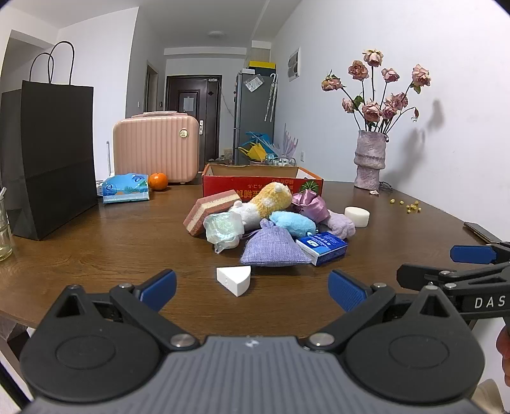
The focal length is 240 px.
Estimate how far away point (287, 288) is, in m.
0.299
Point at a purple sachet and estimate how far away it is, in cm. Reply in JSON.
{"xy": [271, 247], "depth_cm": 33.0}
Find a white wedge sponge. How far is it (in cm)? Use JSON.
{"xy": [233, 280], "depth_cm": 27.8}
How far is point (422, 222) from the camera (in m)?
0.561
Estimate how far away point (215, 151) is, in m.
5.008
